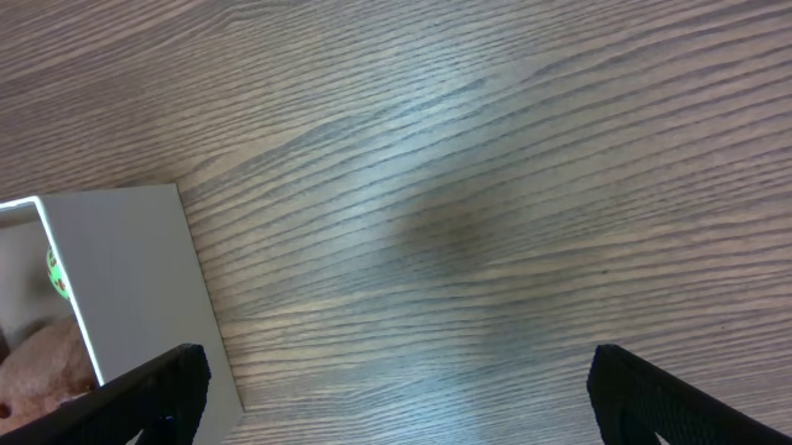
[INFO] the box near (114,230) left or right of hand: left
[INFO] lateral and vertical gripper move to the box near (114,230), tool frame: 15.8 centimetres left, 2.7 centimetres down
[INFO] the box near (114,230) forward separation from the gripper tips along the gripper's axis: 12.9 centimetres
